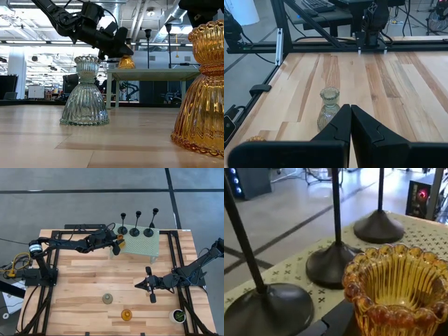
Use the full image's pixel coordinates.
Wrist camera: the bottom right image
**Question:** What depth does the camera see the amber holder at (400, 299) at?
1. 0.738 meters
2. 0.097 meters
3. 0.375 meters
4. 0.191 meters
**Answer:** 2

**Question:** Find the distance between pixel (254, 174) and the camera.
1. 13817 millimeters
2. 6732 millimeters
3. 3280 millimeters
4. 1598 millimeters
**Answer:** 3

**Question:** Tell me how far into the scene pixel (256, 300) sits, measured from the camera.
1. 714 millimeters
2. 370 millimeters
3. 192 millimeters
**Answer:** 3

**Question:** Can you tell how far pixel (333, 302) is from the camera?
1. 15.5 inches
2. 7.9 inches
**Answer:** 2

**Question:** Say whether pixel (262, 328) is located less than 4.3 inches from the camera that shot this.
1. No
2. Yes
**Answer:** 1

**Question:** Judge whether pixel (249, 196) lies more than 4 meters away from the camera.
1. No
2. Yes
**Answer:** 1

